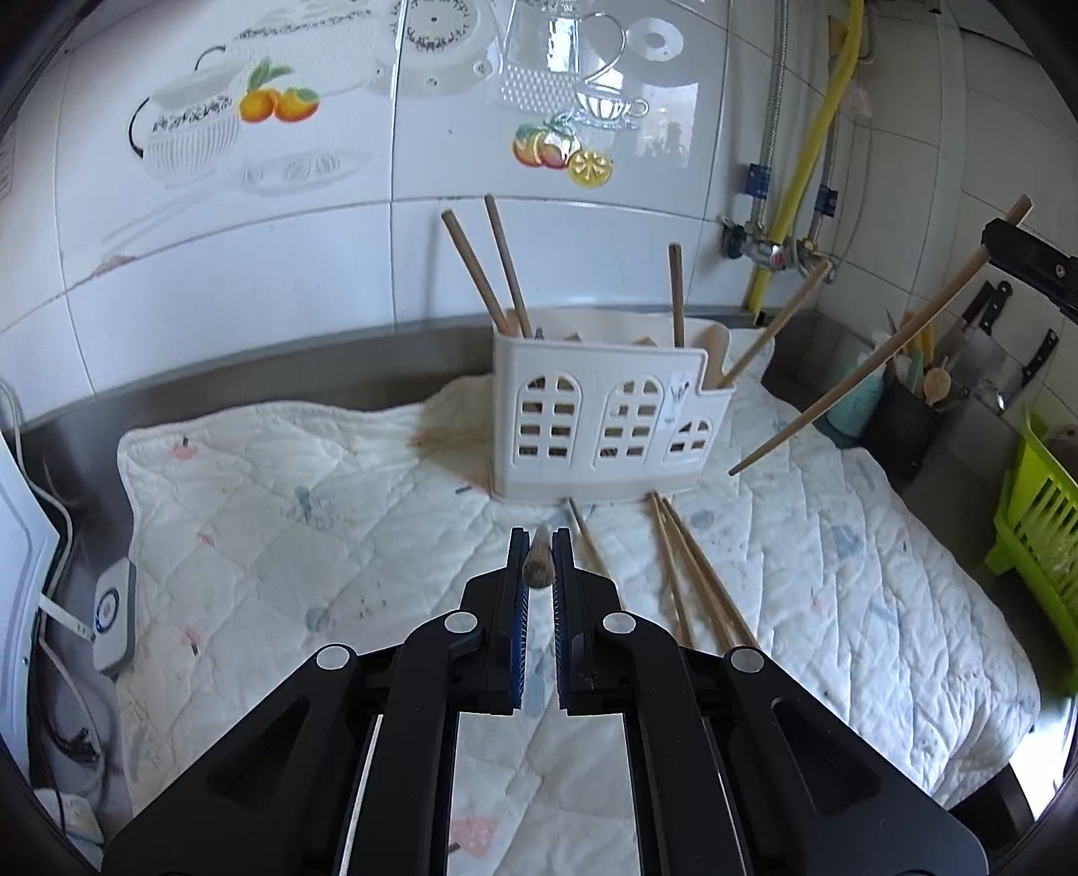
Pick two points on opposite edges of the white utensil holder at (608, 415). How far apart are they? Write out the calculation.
Actual size ≈ 15.5 cm
Edge pixels: (611, 500), (615, 311)
Size in pixels = √((615 − 611)² + (500 − 311)²) = 189 px
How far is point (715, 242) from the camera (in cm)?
42.3
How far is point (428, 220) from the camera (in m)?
0.297
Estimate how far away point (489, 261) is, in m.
0.341
